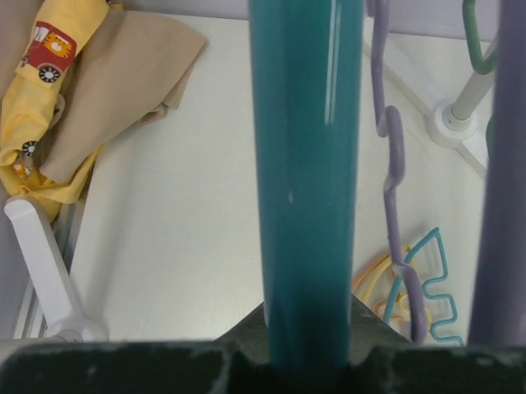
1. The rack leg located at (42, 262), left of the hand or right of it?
left
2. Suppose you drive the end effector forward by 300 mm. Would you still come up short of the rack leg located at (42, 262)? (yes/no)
No
